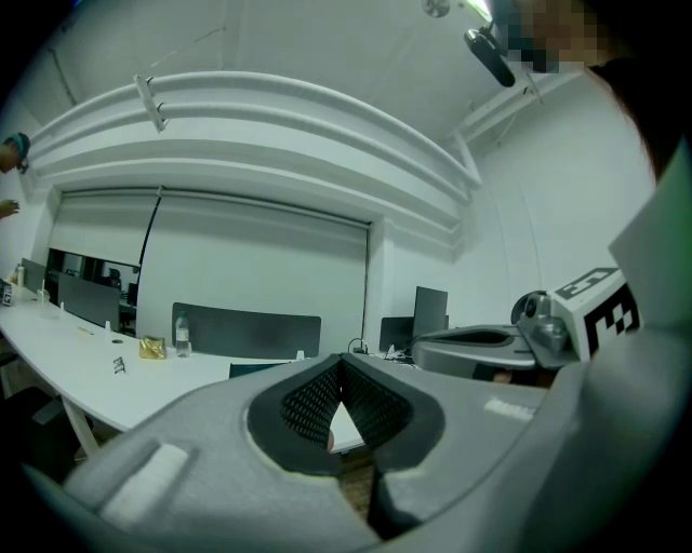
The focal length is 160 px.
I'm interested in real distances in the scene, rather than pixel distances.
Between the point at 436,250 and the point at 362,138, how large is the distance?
126.9 cm

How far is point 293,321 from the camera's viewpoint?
0.858m

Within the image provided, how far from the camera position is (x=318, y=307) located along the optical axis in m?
1.204

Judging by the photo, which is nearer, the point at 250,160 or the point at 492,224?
the point at 250,160

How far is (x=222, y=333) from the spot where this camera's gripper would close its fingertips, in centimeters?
91.3

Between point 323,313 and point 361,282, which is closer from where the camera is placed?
point 323,313

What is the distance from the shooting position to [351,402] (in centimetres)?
8.3

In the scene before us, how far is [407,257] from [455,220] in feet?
3.007

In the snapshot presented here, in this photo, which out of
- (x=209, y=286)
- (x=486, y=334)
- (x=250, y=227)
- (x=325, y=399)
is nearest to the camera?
(x=325, y=399)

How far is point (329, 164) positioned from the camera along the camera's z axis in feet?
3.482

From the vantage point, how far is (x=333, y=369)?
0.086 metres

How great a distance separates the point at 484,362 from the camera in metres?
0.087

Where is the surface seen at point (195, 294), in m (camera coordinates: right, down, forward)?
(-1.014, 0.135, 0.880)

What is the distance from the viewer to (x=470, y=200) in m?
1.281

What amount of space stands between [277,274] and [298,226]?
41.6 cm

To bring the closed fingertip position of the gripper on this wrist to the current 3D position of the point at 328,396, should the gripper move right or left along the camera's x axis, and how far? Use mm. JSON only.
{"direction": "left", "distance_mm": 17}

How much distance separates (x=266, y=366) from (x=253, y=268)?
72.0cm

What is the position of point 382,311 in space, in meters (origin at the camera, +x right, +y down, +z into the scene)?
(0.277, 0.271, 1.155)

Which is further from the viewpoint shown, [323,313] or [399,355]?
[323,313]

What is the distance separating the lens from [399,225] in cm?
139.5

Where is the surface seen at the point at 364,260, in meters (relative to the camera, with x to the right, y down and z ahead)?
(0.181, -0.121, 1.414)

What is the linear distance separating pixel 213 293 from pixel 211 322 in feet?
1.108

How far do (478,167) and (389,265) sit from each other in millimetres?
1810

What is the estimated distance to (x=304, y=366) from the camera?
0.262 feet

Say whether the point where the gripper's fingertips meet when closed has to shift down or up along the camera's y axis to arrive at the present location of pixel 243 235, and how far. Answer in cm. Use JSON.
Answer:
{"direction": "up", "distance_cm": 33.4}

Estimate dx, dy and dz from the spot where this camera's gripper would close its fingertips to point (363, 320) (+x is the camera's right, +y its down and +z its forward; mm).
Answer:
(156, 330, 1219)

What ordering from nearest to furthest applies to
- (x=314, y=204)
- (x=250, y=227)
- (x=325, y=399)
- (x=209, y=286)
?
(x=325, y=399) → (x=209, y=286) → (x=250, y=227) → (x=314, y=204)
